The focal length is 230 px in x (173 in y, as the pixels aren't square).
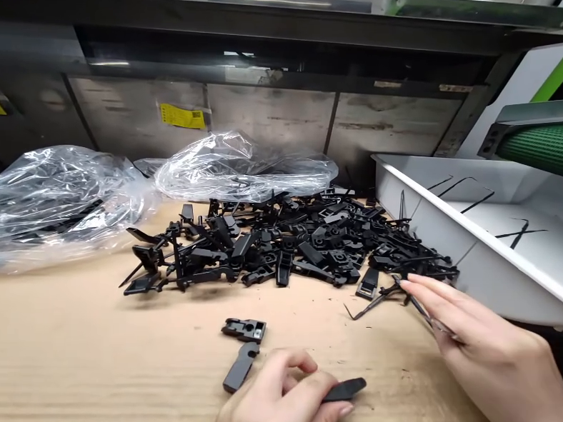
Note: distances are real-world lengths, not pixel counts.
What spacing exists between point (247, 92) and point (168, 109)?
16.7 centimetres

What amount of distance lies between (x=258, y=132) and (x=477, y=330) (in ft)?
1.688

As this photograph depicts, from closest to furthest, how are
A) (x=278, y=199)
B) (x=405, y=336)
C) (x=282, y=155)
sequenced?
(x=405, y=336) < (x=278, y=199) < (x=282, y=155)

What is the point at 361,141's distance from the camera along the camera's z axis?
0.618 m

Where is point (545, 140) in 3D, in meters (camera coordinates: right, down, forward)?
(0.415, -0.148, 0.345)

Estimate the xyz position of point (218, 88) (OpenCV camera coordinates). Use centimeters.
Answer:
(-12.9, -33.8, 45.8)

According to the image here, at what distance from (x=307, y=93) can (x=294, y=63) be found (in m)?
0.430

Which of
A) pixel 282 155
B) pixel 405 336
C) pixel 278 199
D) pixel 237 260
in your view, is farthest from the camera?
pixel 282 155

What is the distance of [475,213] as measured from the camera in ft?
1.761

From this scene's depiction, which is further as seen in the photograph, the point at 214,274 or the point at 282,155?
the point at 282,155

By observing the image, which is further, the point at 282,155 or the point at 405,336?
the point at 282,155

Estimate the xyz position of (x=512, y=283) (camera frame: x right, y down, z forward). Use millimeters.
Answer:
(210, 87, 208)

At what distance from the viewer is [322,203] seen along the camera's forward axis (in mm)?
401

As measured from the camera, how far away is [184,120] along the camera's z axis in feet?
1.506

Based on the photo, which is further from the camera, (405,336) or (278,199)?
(278,199)

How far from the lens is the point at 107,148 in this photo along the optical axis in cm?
53.9

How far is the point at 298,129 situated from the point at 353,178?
26.3 centimetres

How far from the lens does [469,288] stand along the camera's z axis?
0.259m

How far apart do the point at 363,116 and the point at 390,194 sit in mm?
231

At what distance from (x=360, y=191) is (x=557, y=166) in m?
0.362

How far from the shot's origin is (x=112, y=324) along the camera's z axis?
0.751 feet

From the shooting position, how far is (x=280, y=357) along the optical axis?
0.167 meters

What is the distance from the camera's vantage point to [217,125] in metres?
0.501
